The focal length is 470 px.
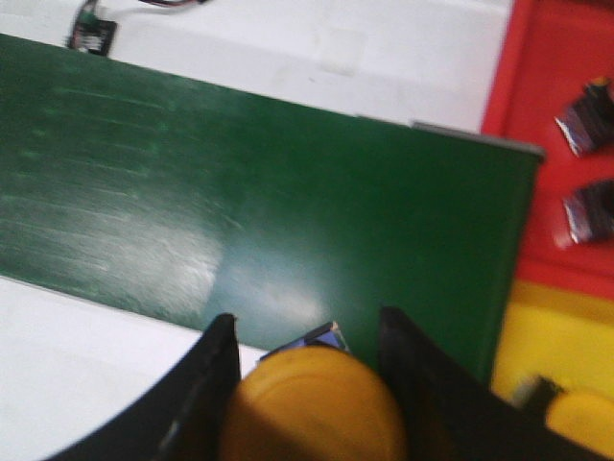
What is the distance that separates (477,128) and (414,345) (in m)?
0.289

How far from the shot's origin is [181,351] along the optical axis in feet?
1.064

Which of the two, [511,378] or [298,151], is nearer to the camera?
[298,151]

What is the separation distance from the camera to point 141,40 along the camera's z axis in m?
0.382

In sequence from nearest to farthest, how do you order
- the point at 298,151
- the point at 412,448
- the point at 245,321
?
1. the point at 412,448
2. the point at 245,321
3. the point at 298,151

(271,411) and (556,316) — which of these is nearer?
(271,411)

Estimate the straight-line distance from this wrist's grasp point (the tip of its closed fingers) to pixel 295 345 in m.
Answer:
0.077

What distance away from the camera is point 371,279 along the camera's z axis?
25.7cm

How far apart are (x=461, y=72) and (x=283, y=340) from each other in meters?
0.242

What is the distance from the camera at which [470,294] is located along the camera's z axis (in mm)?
251

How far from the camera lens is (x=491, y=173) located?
26.6cm

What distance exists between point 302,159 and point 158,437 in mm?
221

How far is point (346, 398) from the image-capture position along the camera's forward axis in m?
0.091

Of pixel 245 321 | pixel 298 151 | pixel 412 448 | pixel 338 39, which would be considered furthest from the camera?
pixel 338 39

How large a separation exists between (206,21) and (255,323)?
0.842 feet

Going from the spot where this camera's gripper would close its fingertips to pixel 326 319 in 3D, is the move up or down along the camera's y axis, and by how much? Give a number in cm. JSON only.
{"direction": "down", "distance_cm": 2.2}

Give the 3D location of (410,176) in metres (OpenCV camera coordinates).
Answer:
(0.061, -0.025, 0.270)

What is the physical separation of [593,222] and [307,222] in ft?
0.583

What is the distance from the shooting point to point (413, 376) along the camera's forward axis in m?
0.084

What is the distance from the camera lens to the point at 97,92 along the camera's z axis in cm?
29.6

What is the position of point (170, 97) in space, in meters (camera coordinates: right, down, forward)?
(-0.082, -0.075, 0.291)

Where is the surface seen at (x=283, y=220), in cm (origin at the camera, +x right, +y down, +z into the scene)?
(-1.2, 0.1, 26.9)

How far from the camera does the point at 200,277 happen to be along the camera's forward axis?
26.4cm

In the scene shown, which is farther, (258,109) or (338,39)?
(338,39)

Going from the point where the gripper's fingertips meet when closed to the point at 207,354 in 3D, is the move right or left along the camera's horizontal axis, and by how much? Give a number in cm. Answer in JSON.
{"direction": "left", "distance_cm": 2.2}

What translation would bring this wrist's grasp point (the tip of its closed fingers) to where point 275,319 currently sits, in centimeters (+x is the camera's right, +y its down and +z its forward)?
(-1.8, 2.2, 14.0)

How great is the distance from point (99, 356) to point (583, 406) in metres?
0.292
